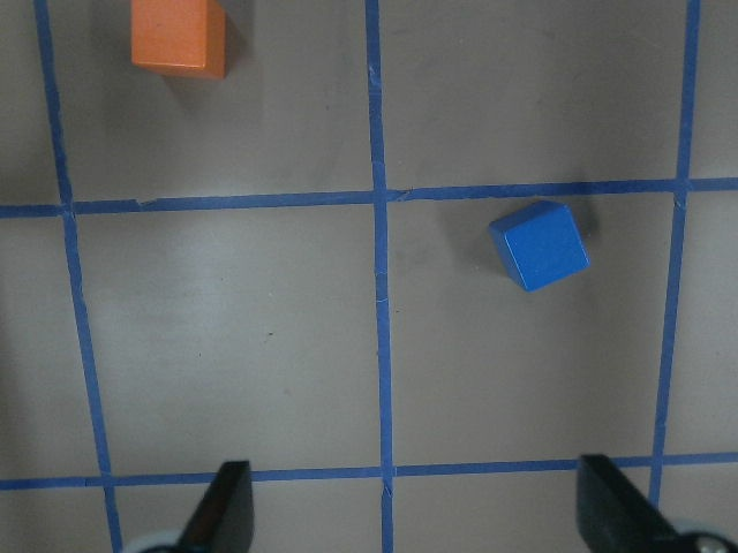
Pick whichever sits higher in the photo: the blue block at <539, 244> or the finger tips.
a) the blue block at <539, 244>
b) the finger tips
a
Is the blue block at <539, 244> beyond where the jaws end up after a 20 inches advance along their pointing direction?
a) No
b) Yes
a
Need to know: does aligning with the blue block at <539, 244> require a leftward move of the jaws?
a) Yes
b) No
b
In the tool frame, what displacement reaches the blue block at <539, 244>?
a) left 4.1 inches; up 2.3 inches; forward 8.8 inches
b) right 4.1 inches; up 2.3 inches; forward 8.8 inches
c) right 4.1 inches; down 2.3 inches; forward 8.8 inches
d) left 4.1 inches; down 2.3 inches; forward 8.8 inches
b
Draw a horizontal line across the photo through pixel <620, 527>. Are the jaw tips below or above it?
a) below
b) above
b
